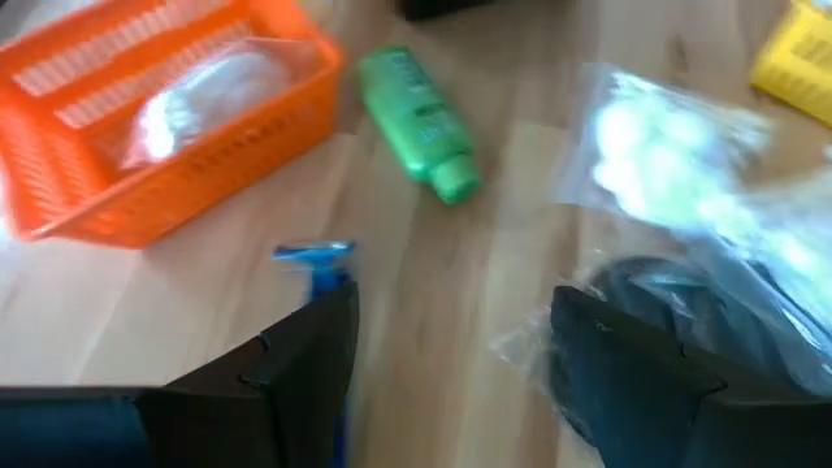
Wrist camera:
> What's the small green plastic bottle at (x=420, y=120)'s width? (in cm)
3.9cm
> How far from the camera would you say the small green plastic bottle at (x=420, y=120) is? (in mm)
217mm
